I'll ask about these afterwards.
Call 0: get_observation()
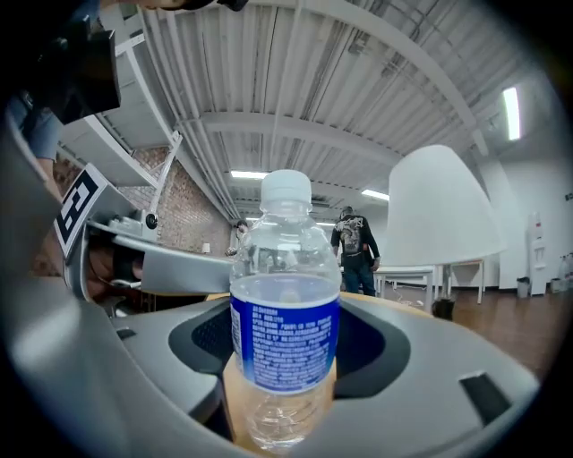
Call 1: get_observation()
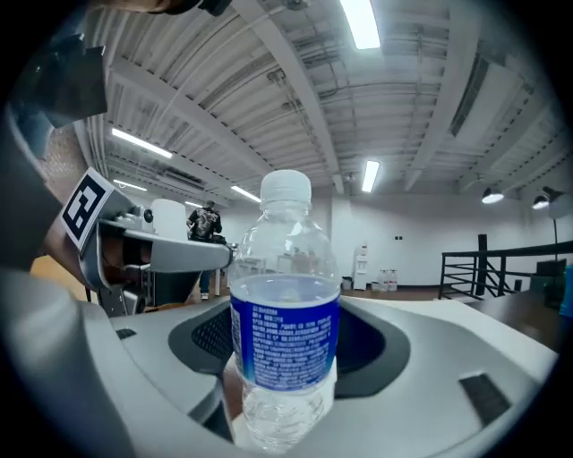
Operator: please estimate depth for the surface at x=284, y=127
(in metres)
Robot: Approximately 1.81 m
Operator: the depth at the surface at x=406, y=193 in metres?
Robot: Approximately 2.60 m
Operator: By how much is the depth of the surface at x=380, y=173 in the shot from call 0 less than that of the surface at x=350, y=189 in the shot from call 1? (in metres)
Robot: 0.66 m
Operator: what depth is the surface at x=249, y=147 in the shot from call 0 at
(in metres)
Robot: Approximately 2.12 m
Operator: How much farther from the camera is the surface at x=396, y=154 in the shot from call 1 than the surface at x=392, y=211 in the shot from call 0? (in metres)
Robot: 1.75 m
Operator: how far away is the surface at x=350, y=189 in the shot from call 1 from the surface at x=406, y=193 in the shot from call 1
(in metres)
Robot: Approximately 1.42 m
